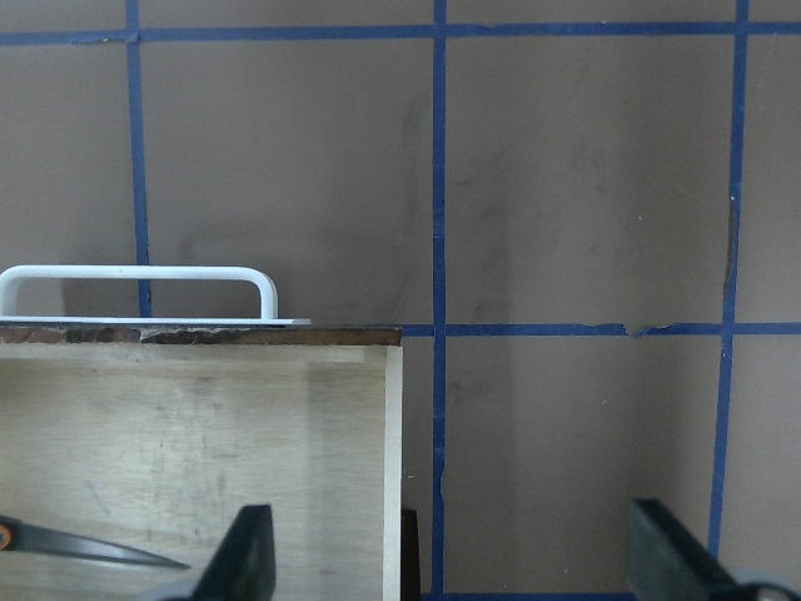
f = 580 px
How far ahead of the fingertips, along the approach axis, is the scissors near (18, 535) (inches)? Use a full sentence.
The gripper's remaining advance to be level with the scissors near (18, 535) is 8.1 inches.
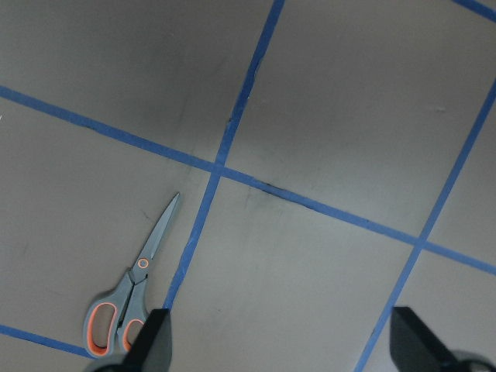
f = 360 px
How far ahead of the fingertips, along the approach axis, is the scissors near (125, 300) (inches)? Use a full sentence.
The gripper's remaining advance to be level with the scissors near (125, 300) is 8.3 inches.
